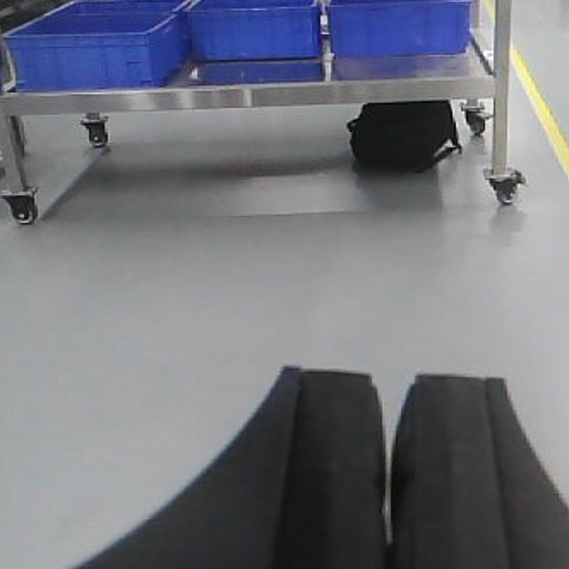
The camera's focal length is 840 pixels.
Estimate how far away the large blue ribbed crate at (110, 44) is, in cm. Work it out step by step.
Actual size: about 52.1 cm
Endpoints: (11, 48), (187, 41)
Apparent size = sqrt((187 - 11)^2 + (48 - 41)^2) = 176 px
Depth = focal length * actual size / apparent size = 840 * 52.1 / 176 = 248.7 cm
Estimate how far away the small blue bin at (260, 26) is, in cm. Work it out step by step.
Actual size: about 40.2 cm
Endpoints: (191, 29), (320, 25)
Apparent size = sqrt((320 - 191)^2 + (29 - 25)^2) = 129 px
Depth = focal length * actual size / apparent size = 840 * 40.2 / 129 = 261.8 cm
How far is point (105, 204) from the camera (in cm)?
256.3
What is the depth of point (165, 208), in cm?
252.5
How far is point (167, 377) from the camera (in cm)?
172.8
